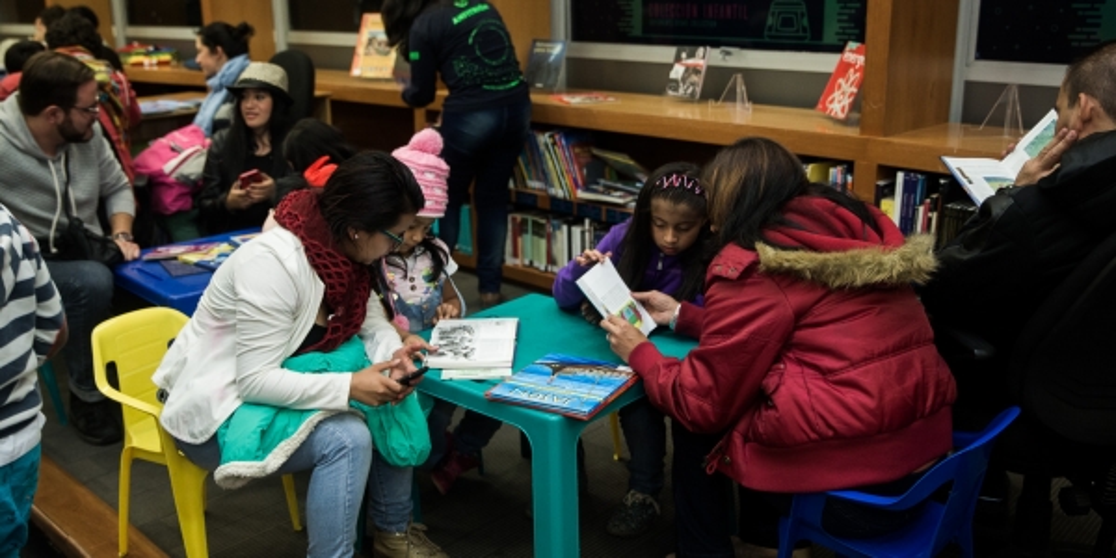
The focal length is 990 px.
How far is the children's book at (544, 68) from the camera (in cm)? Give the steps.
Edges: (550, 40), (540, 89)
Physical size ≈ 24.3 cm
Size in pixels = √((550 - 540)² + (89 - 40)²) = 50 px
Depth = focal length · physical size / size in pixels = 990 · 24.3 / 50 = 481.1 cm
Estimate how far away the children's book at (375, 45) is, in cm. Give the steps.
Edges: (378, 13), (369, 78)
Physical size ≈ 39.3 cm
Size in pixels = √((378 - 369)² + (78 - 13)²) = 66 px
Depth = focal length · physical size / size in pixels = 990 · 39.3 / 66 = 589.5 cm
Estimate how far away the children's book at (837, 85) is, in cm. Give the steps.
Edges: (863, 43), (829, 116)
Physical size ≈ 30.7 cm
Size in pixels = √((863 - 829)² + (116 - 43)²) = 81 px
Depth = focal length · physical size / size in pixels = 990 · 30.7 / 81 = 375.2 cm
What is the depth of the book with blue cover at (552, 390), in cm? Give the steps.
Edges: (484, 395), (637, 378)
Physical size ≈ 31.8 cm
Size in pixels = √((637 - 484)² + (395 - 378)²) = 154 px
Depth = focal length · physical size / size in pixels = 990 · 31.8 / 154 = 204.4 cm
